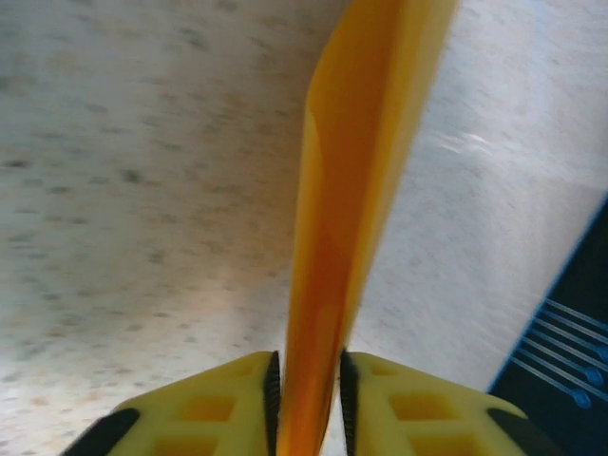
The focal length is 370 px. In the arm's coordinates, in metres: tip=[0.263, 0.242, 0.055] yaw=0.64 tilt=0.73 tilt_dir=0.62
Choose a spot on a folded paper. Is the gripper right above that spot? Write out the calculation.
Folded paper: pixel (361, 190)
Spot straight below the gripper: (218, 290)
Error right in the image ≈ 0.033 m
Error up in the image ≈ 0.035 m
Image right, in the arm's axes = (cos(yaw), sin(yaw)) = (cos(0.64), sin(0.64)) = (0.802, 0.597)
Image up, in the arm's axes = (-sin(yaw), cos(yaw)) = (-0.597, 0.802)
Move = error right × image right + error up × image up = 0.033 × (0.802, 0.597) + 0.035 × (-0.597, 0.802) = (0.006, 0.048) m
New position = tip + move = (0.263, 0.242) + (0.006, 0.048) = (0.269, 0.290) m
Distance to move = √(0.006² + 0.048²) = 0.048 m
Lined up (within 0.02 m)? 0.048 ≥ 0.02, so no
